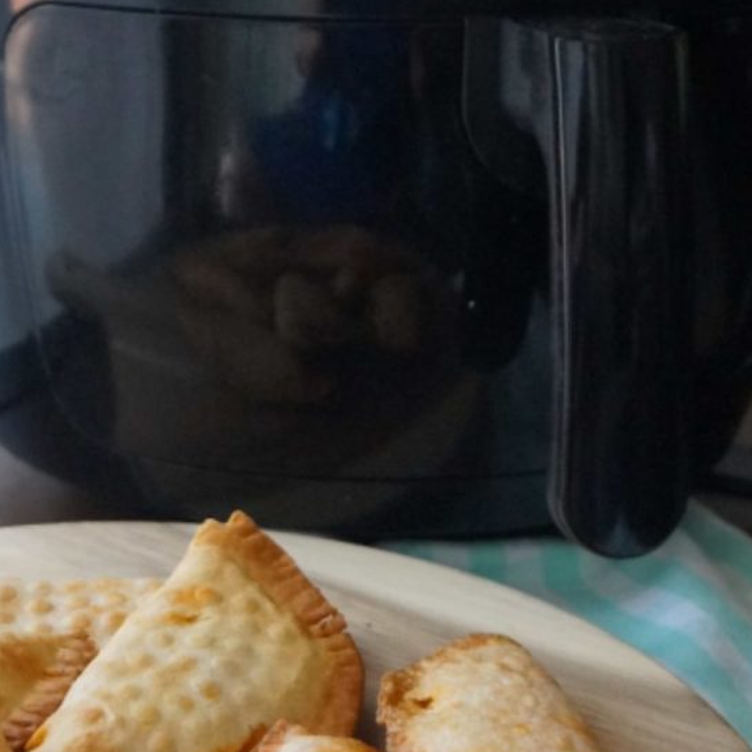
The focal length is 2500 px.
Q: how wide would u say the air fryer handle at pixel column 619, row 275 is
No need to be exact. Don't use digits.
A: four centimetres
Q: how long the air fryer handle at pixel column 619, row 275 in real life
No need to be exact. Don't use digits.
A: fourteen centimetres
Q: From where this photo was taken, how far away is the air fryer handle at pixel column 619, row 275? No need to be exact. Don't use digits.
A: sixty-four centimetres
